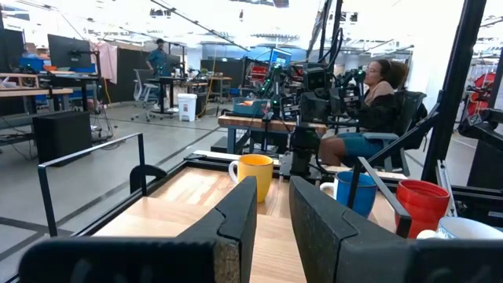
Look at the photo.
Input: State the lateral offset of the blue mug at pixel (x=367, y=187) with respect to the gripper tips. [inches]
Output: right by 8 inches
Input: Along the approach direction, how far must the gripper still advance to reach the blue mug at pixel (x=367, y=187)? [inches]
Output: 13 inches
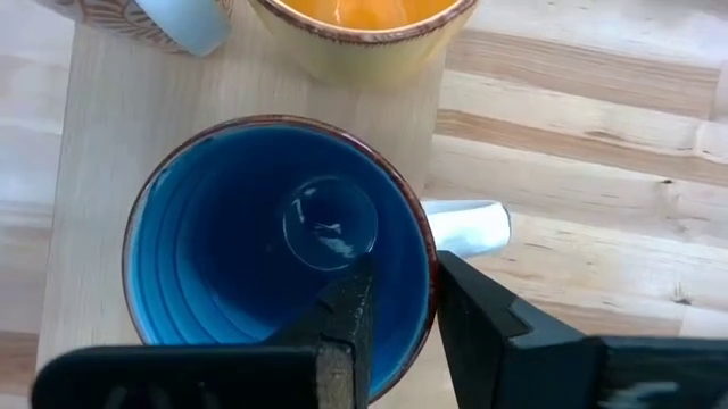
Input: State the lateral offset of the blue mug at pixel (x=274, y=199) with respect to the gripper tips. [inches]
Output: left by 2 inches
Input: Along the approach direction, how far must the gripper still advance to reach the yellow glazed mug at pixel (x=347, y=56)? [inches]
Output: 1 inch
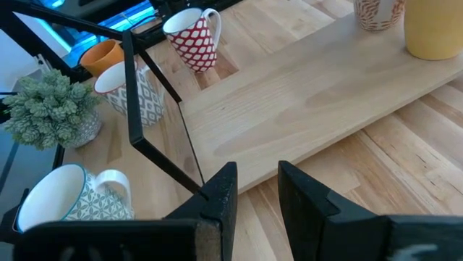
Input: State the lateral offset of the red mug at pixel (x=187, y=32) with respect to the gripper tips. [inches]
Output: left by 4 inches
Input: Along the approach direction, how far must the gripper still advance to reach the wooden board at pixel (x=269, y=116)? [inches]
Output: 8 inches
